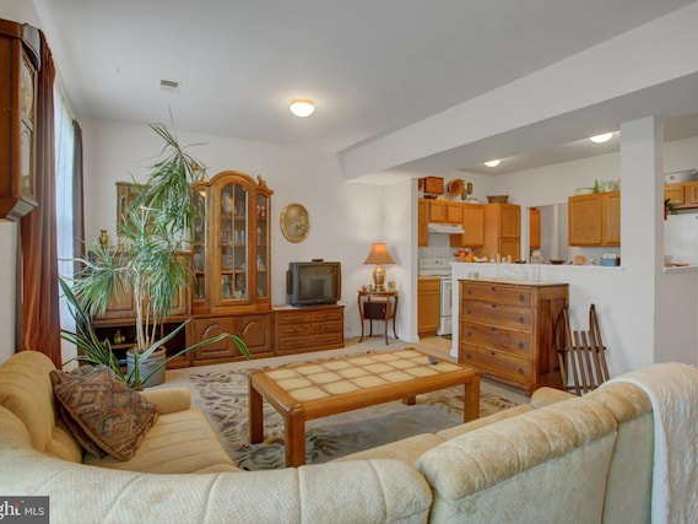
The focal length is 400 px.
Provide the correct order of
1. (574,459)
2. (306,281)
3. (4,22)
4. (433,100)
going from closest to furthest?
(574,459) < (4,22) < (433,100) < (306,281)

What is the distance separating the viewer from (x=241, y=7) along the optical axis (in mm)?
2333

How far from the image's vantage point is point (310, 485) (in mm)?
792

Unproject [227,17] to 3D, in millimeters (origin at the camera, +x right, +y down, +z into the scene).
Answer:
(-733, -1478, 2435)

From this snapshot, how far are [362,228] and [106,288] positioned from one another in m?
3.71

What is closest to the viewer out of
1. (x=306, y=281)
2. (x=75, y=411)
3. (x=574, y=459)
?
(x=574, y=459)

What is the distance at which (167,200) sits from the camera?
3.26 metres

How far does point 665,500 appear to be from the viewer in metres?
1.30

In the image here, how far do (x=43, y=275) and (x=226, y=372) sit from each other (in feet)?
7.64

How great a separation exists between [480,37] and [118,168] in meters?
3.95

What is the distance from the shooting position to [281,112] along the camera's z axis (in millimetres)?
4085

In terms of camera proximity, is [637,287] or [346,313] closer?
[637,287]

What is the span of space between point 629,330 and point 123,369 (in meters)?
4.67

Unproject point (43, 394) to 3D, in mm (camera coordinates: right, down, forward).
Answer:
(-1164, 505, 1551)

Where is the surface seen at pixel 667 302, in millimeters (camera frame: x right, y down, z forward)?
(2517, 319, 3103)

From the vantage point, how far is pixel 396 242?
19.2 ft

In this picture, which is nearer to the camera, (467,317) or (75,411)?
(75,411)

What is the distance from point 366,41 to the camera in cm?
268

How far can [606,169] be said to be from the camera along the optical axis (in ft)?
18.7

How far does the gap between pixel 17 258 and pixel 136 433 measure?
3.50 ft

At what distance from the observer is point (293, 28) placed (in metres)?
2.54

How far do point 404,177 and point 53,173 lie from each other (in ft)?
13.4

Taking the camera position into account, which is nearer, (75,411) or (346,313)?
(75,411)
